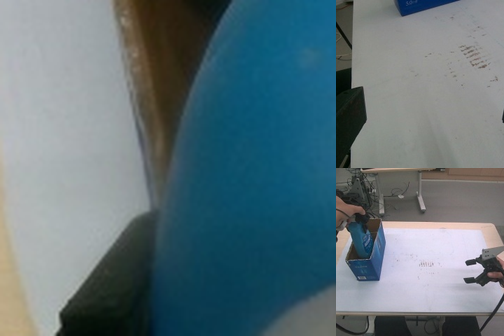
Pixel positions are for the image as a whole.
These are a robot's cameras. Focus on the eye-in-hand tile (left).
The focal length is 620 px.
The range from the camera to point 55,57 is 14 in.
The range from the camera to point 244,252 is 3 in.
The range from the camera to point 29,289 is 16 in.
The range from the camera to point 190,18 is 10 in.
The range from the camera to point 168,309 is 3 in.
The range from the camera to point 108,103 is 14 in.
